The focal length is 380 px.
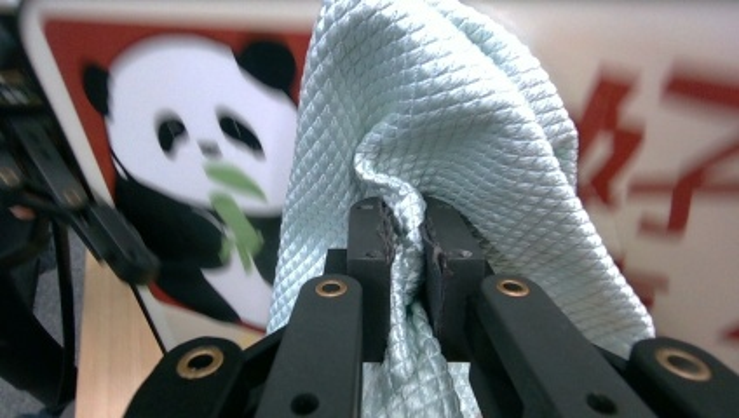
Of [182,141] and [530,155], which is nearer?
[530,155]

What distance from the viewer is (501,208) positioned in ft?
0.268

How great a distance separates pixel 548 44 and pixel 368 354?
0.084 m

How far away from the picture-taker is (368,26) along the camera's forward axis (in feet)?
0.220

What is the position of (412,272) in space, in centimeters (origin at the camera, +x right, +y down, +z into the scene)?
(1.1, 1.5, 8.9)

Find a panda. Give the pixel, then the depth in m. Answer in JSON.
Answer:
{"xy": [199, 166], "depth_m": 0.143}

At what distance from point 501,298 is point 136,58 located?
0.136 meters

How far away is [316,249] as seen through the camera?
0.322ft

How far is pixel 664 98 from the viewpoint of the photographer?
0.089m

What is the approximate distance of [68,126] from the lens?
0.506 ft

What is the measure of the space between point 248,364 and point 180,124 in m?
0.105

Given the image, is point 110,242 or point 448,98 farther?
point 110,242

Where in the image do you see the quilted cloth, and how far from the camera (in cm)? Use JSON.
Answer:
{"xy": [436, 131], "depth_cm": 7.6}

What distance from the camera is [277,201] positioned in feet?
0.460

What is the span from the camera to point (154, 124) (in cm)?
14.0

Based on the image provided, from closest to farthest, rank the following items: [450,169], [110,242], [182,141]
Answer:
[450,169]
[182,141]
[110,242]

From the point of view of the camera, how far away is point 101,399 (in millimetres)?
322

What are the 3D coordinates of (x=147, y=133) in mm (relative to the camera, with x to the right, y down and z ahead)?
(-84, -29, 143)
